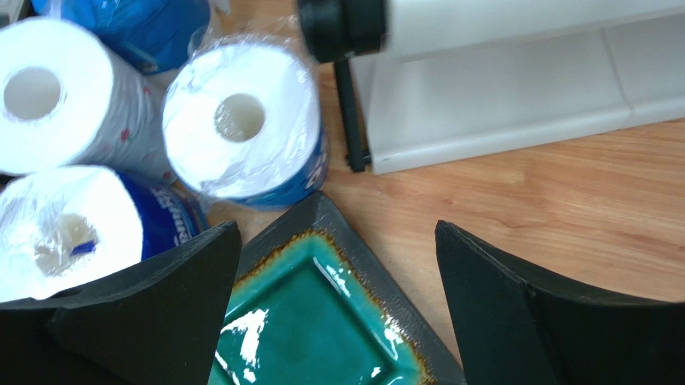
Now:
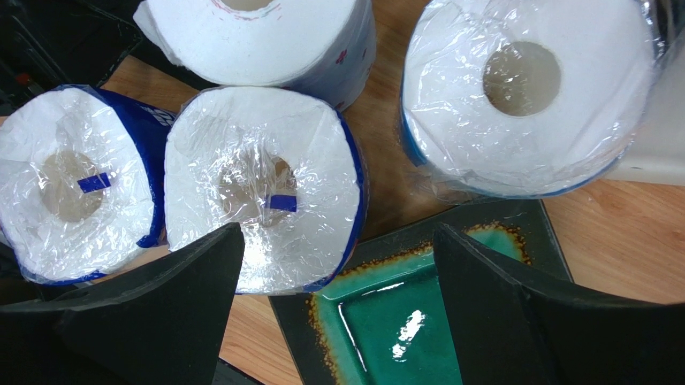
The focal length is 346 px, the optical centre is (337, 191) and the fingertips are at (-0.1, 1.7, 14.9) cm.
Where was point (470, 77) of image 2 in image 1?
[204, 125]
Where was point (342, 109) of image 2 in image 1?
[171, 182]
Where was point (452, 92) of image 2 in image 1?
[194, 137]
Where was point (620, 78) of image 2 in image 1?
[300, 101]
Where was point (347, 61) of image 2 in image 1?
[139, 137]
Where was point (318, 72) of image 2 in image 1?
[105, 149]
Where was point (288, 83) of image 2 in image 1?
[78, 161]
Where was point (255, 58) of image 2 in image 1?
[46, 149]
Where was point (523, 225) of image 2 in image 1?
[328, 225]
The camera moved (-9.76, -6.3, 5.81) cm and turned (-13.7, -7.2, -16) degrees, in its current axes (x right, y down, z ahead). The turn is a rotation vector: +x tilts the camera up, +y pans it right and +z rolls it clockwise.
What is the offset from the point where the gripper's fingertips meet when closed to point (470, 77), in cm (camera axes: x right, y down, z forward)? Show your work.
In image 1: (204, 125)
Lens distortion: small
With the camera's turn undone = (204, 125) rotated by (13.7, 7.2, 16) degrees = (278, 7)
Disparity in x = 278 - 470 = -192 px
Pixels from centre = 278 - 337 = -59 px
Depth = (focal length * move right - pixels from centre * move ahead) / disparity = (346 * (-9.76) - (-59) * 5.81) / (-192) = (-3376.96 - (-342.79)) / (-192) = -3034.17 / (-192) = 15.8 cm
Right of the camera = (x - centre x) * depth / focal length = (470 - 337) * 15.8 / 346 = 6.1 cm
Down from the camera = (y - centre y) * depth / focal length = (77 - 191) * 15.8 / 346 = -5.2 cm
Offset = (right, down, depth) - fingertips = (6.1, -5.2, 15.8) - (-0.1, 1.7, 14.9) = (6.2, -6.9, 0.9) cm
Is that point where the fingertips would close? no
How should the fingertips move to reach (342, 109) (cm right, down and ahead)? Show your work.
In image 1: (171, 182)
Lens distortion: small
With the camera's turn undone = (171, 182) rotated by (13.7, 7.2, 16) degrees = (235, 60)
Disparity in x = 235 - 342 = -107 px
Pixels from centre = 235 - 337 = -102 px
Depth = (focal length * move right - pixels from centre * move ahead) / disparity = (346 * (-9.76) - (-102) * 5.81) / (-107) = (-3376.96 - (-592.62)) / (-107) = -2784.34 / (-107) = 26.0 cm
Right of the camera = (x - centre x) * depth / focal length = (342 - 337) * 26.0 / 346 = 0.4 cm
Down from the camera = (y - centre y) * depth / focal length = (109 - 191) * 26.0 / 346 = -6.2 cm
Offset = (right, down, depth) - fingertips = (0.4, -6.2, 26.0) - (-0.1, 1.7, 14.9) = (0.5, -7.9, 11.1) cm
Is that point where the fingertips would close? no
